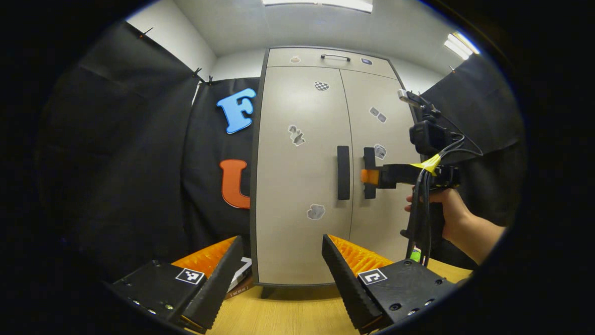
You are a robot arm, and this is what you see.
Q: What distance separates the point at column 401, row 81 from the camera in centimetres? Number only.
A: 42.6
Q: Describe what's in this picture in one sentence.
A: A fisheye view from a gripper shows a pale two-door cabinet with stickers and black handles, large letters on a dark backdrop to its left, and a hand on the right holding another device up to the cabinet.
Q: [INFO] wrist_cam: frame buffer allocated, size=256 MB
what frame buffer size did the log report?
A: 256 MB
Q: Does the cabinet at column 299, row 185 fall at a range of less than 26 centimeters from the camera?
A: no
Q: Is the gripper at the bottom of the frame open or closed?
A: The gripper is open, with a wide gap between its two jaws.
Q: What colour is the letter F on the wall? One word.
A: Blue
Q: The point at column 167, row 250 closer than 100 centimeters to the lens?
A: yes
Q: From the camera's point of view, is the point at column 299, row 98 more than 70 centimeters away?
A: no
